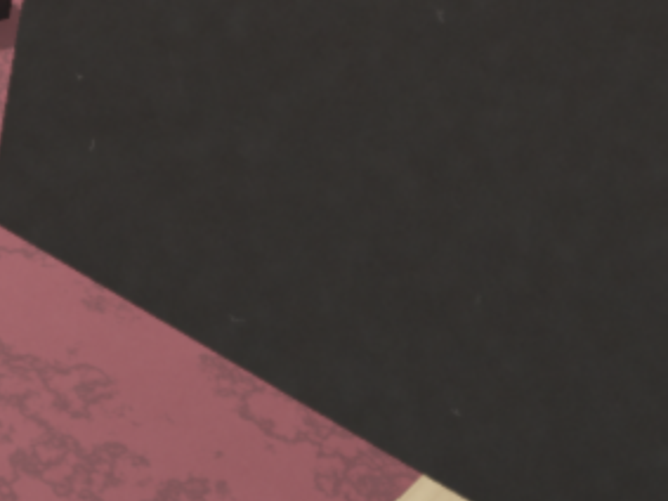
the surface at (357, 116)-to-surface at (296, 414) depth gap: 17.3 cm.
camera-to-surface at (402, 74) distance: 27.3 cm.
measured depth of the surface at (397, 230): 29.0 cm.
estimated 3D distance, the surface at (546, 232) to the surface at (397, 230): 3.4 cm.
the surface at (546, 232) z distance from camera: 27.5 cm.
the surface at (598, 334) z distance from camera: 28.1 cm.
